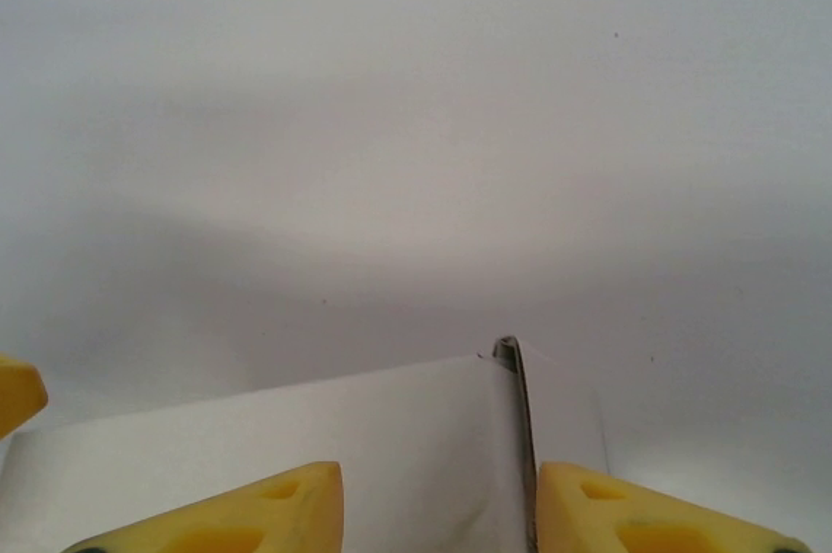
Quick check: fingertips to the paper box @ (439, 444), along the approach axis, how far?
about 0.8 centimeters

